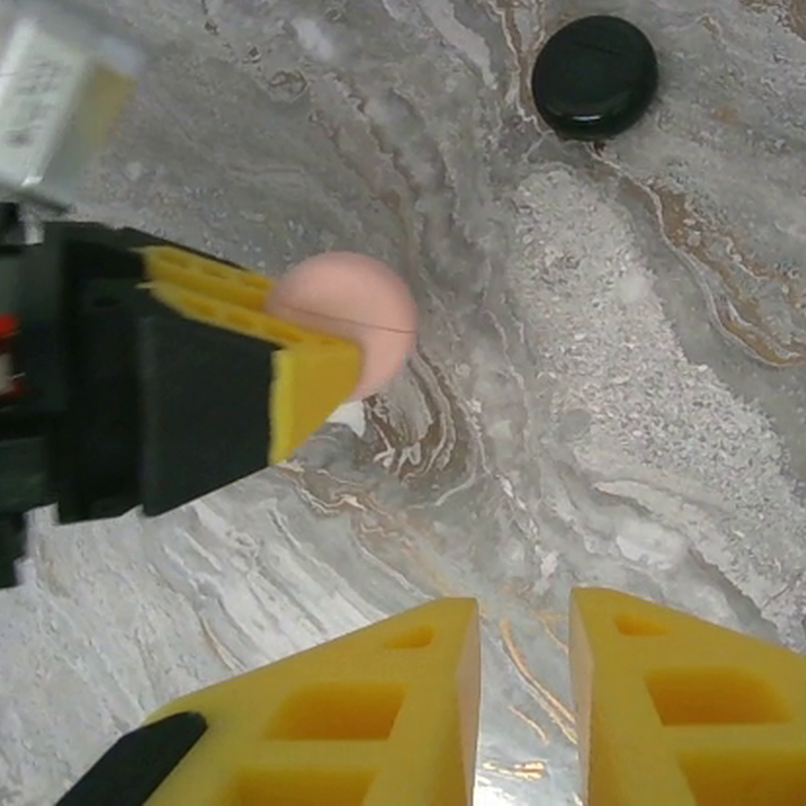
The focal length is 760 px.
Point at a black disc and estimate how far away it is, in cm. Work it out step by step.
Position in the image: (594, 74)
Edge pixels: (548, 124), (640, 31)
Span in the image = √((640 - 548)² + (124 - 31)²) = 131 px
Physical span ≈ 4.8 cm
Depth = focal length × physical span / span in the image = 760 × 4.8 / 131 = 27.8 cm
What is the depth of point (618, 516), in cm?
27.2
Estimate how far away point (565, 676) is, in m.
0.267
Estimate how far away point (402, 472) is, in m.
0.302
